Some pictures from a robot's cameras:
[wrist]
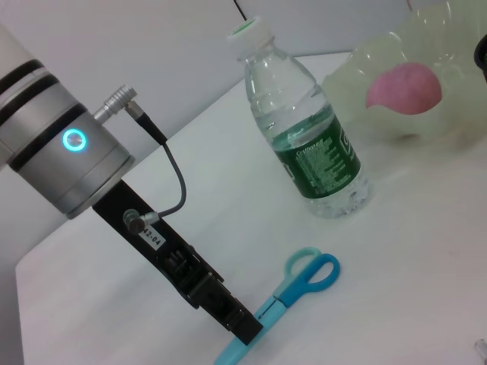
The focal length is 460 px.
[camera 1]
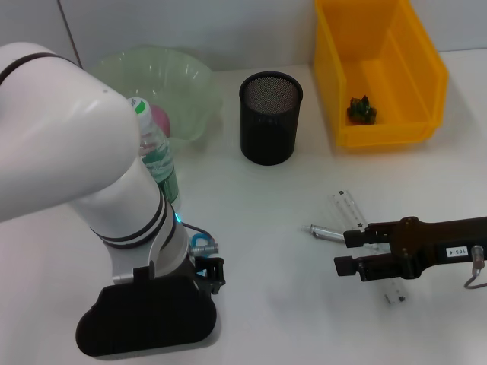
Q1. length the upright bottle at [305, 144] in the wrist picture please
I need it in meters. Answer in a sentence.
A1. In the real world, the longest dimension of the upright bottle at [305, 144] in the wrist picture is about 0.181 m.

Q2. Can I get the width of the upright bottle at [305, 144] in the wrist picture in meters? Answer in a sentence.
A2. From the image, the width of the upright bottle at [305, 144] in the wrist picture is estimated at 0.059 m.

